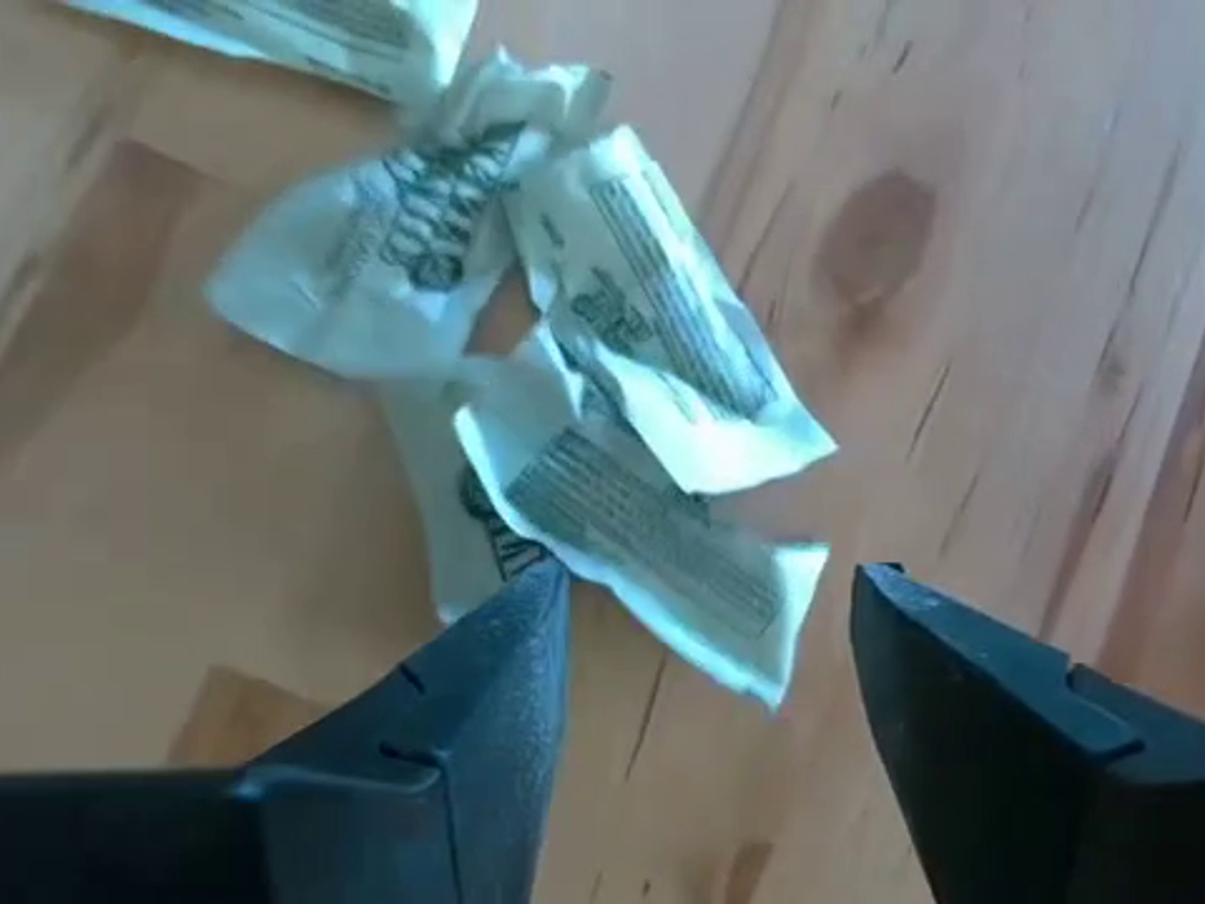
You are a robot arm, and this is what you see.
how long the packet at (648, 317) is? 0.058 m
